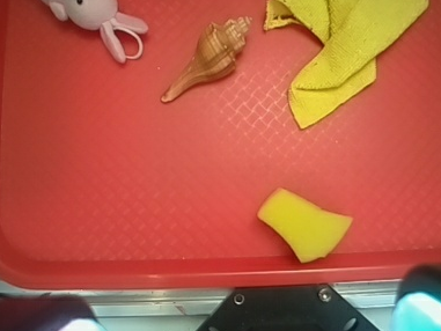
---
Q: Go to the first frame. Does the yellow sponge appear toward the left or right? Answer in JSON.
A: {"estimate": "right"}
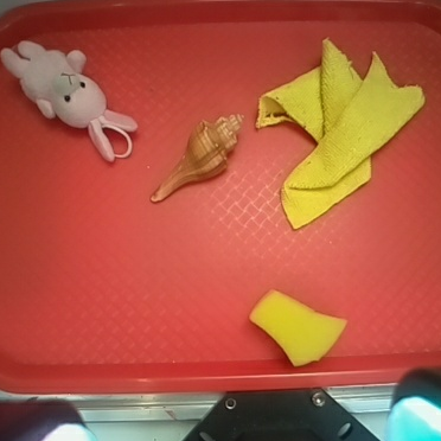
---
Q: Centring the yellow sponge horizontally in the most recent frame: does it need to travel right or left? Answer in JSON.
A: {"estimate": "left"}
